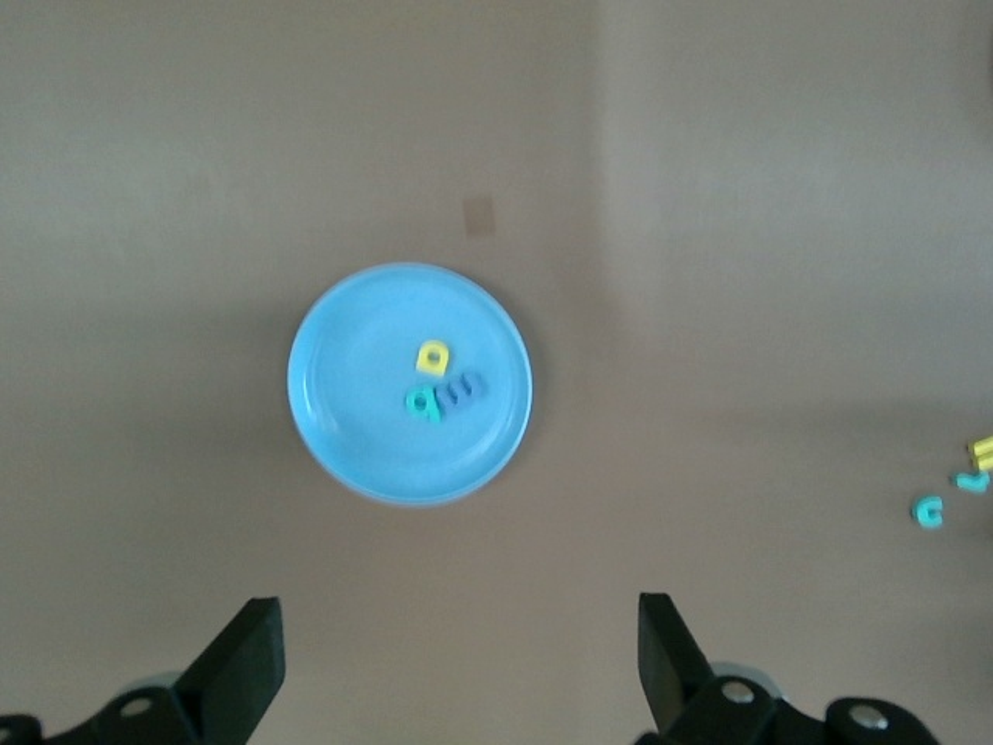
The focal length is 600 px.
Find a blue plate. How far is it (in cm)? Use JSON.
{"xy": [405, 433], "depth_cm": 51.5}
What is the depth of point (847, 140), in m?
0.457
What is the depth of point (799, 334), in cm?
49.2
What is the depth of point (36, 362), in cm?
51.4
